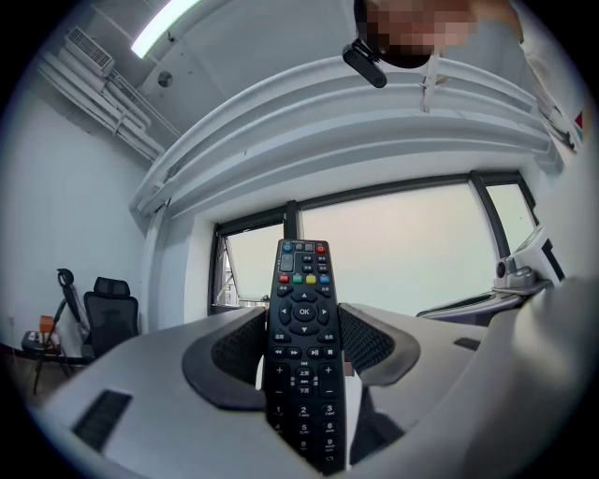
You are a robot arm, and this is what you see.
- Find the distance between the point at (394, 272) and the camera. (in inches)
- About 33.6in from the camera.
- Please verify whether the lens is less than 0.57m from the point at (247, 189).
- no
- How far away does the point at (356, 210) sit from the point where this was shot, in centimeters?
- Close to 107.8cm.
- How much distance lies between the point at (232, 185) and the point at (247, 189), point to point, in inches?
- About 8.9in apart.
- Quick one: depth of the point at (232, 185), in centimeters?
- About 114.0cm from the camera.
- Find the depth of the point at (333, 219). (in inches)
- Maybe 43.9in.
